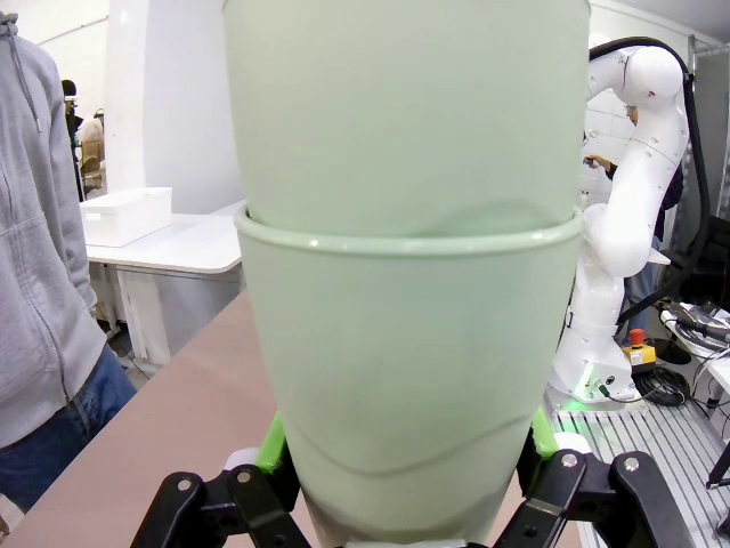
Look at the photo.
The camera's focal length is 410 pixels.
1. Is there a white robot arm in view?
Yes, on the right.
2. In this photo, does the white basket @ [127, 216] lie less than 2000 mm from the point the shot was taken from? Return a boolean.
true
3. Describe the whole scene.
Pale green stacked cups fill the middle of the view, held between black gripper fingers with bright green parts. A person in a grey hoodie and jeans stands on the left near a white table with a white bin on it. On the right, a white robot arm stands on a metal base near cables and a red button, with another person partly visible behind it.
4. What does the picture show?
A gripper holds stacked pale green cups above a brownish surface, with people and equipment in the background.
